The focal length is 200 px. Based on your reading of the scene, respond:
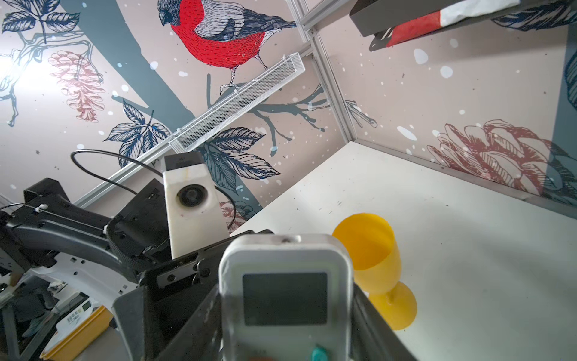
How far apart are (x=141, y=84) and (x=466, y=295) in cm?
86.8

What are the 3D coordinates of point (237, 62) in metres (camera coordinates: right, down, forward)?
(-0.162, -0.347, 0.653)

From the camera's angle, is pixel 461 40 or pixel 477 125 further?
pixel 477 125

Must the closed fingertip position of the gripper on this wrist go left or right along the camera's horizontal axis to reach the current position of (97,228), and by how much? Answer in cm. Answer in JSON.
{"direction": "left", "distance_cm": 26.8}

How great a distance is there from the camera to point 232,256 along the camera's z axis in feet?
0.27

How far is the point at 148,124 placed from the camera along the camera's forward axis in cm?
63.5

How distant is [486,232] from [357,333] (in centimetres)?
41.1

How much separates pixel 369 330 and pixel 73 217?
39.7 cm

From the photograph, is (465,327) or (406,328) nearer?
(465,327)

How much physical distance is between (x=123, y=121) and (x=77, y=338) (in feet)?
2.23

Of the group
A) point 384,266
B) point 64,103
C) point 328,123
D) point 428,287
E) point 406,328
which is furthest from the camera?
point 328,123

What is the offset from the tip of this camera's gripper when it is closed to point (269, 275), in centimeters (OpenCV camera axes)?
(-0.6, -1.4, -1.4)

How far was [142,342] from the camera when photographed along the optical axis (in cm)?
11.4

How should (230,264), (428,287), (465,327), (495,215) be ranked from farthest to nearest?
(495,215), (428,287), (465,327), (230,264)

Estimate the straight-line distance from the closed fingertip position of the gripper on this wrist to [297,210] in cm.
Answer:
56.6

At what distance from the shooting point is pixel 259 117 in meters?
0.73

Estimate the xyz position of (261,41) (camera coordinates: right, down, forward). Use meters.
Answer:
(-0.083, -0.412, 0.654)

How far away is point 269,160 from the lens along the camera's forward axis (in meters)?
0.79

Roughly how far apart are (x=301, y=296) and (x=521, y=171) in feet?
1.70

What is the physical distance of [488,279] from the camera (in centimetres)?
30.1

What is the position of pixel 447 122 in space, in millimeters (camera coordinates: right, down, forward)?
(355, -115, 450)

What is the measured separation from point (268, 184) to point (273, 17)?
0.54 meters

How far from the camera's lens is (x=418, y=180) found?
497 millimetres

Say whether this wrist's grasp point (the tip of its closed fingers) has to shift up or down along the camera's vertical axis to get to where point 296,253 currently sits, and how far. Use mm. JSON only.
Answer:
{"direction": "up", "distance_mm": 22}

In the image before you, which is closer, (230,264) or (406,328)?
(230,264)

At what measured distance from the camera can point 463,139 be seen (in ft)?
1.44

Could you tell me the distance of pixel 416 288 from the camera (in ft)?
1.11
